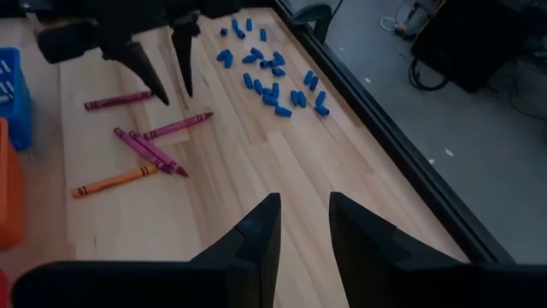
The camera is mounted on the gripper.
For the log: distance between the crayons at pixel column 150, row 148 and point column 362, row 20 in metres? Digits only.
2.643
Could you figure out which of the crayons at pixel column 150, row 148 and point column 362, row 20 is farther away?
point column 362, row 20
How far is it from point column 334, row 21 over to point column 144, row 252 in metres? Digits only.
2.555
